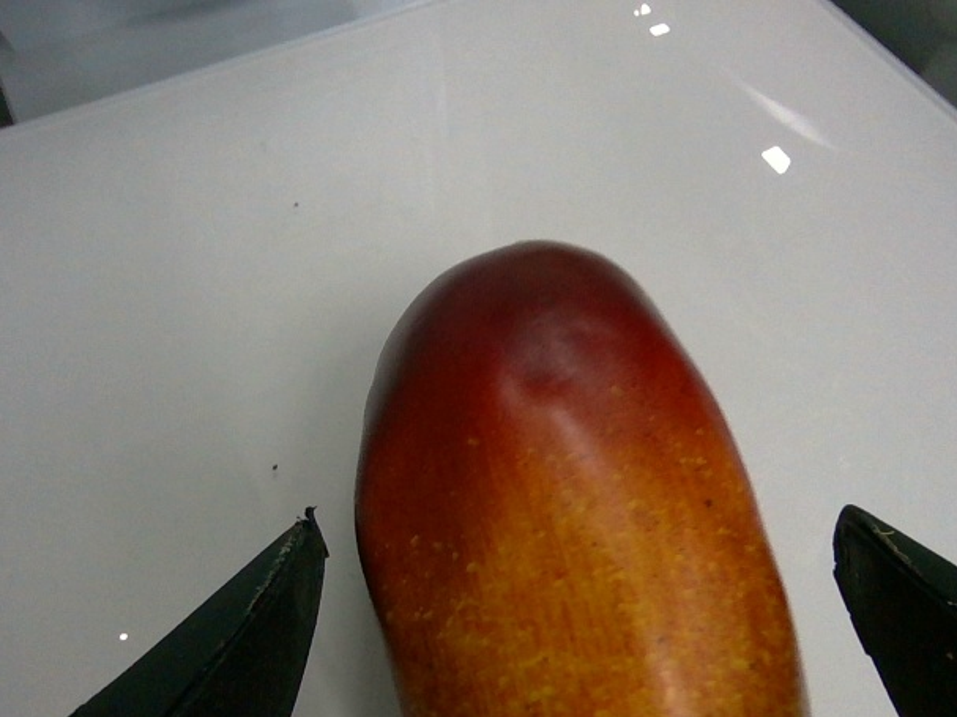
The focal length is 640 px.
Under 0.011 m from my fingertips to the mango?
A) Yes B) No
B)
